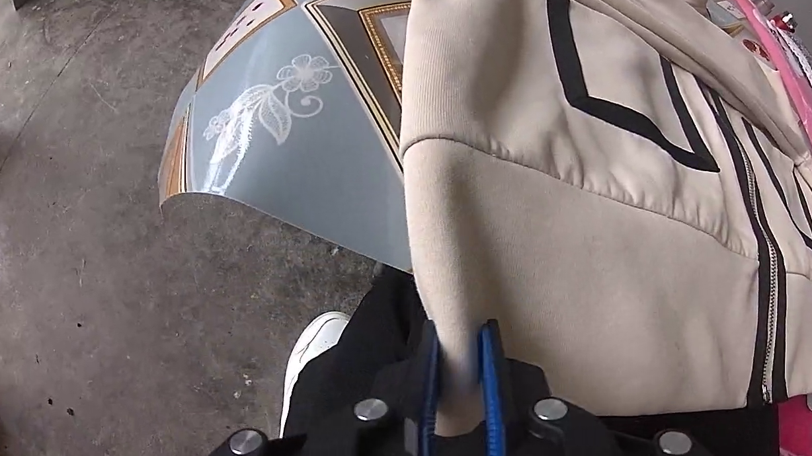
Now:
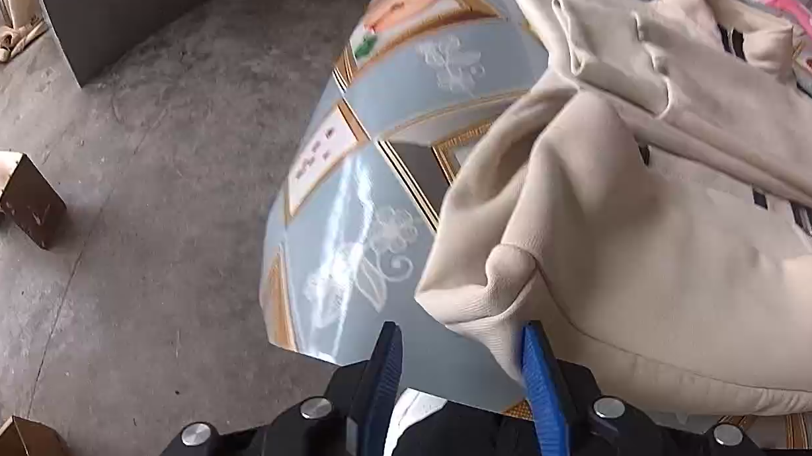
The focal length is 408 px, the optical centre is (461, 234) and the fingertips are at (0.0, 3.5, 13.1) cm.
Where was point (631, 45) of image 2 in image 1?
out of view
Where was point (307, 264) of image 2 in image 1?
[211, 111]
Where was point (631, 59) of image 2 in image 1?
out of view
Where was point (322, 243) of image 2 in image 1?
[230, 91]
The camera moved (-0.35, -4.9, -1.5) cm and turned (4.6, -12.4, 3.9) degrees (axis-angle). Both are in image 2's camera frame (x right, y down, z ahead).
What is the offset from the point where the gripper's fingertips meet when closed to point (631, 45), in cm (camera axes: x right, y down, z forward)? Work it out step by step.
Match in image 1: out of view, so can't triangulate
Depth ~ 24.9 cm
Right of the camera ~ 12.0 cm
Down from the camera ~ -13.4 cm
Offset = (right, down, depth) - fingertips = (12.0, -13.4, 24.9) - (0.0, 3.5, 13.1) = (12.0, -16.9, 11.8) cm
Is that point where the fingertips would close? no
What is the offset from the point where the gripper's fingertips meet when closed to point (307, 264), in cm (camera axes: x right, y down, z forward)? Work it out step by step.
Match in image 1: (211, 111)
Lens distortion: too large to triangulate
Depth ~ 18.8 cm
Right of the camera ~ -7.5 cm
Down from the camera ~ 1.5 cm
Offset = (right, down, depth) - fingertips = (-7.5, 1.5, 18.8) - (0.0, 3.5, 13.1) = (-7.5, -2.0, 5.7) cm
Is that point where the fingertips would close? no
